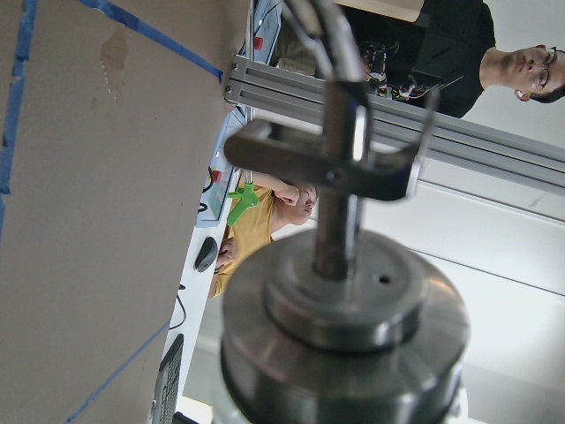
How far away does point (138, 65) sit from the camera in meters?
0.357

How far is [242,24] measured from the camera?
597 mm

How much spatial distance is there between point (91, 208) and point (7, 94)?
13.8 cm

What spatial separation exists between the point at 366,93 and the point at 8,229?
0.249 metres

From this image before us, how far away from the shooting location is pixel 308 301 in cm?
13.6

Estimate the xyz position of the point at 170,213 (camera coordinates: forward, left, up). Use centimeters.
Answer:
(54.4, 15.0, -0.3)

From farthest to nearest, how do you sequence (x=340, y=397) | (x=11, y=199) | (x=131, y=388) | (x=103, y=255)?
(x=131, y=388), (x=103, y=255), (x=11, y=199), (x=340, y=397)

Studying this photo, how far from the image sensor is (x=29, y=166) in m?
0.266

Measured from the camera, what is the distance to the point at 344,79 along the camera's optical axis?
0.435ft

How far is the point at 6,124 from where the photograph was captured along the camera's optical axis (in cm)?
23.7

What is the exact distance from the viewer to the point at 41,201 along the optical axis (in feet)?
0.945

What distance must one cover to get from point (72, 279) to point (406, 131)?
44.4 centimetres

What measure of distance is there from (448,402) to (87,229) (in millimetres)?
322

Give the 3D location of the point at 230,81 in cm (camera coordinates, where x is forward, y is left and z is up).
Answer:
(58.8, 7.6, 18.6)

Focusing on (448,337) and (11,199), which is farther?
(11,199)

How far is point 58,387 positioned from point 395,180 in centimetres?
39.9

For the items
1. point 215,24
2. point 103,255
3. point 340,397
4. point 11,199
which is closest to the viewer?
point 340,397

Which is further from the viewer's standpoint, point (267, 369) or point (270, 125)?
point (270, 125)

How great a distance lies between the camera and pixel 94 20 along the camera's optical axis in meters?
0.283

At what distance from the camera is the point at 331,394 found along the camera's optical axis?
0.399 feet

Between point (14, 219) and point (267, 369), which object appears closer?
point (267, 369)

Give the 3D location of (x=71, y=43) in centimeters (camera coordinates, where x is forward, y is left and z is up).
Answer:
(26.9, 14.0, 11.0)

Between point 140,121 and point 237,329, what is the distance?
1.006ft
